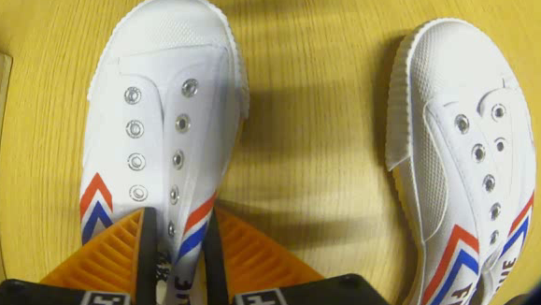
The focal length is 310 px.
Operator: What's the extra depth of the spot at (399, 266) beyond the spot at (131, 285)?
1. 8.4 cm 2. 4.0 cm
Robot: 1
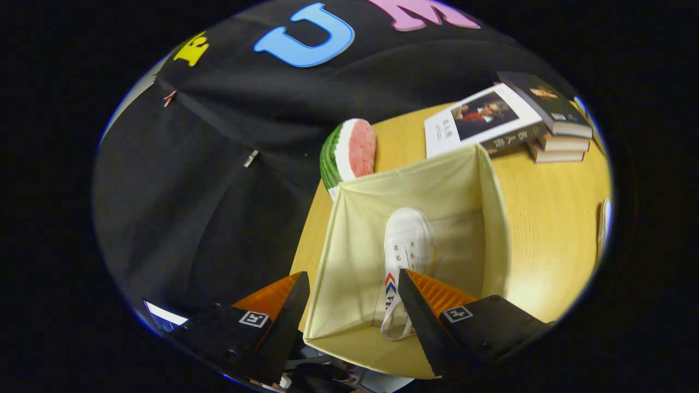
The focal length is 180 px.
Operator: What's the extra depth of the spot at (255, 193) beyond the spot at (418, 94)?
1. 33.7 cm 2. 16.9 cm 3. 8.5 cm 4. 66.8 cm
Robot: 1
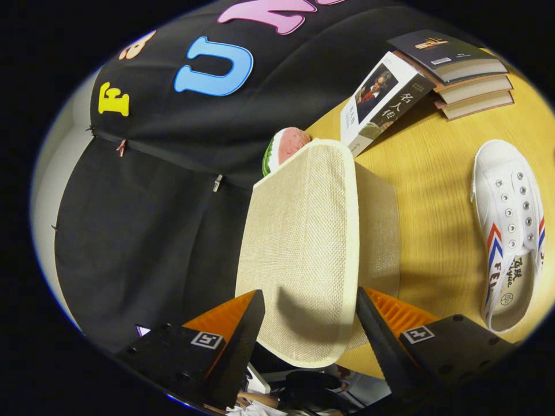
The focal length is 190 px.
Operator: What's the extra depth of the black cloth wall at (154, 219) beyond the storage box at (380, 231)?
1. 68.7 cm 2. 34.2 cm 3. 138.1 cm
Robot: 1
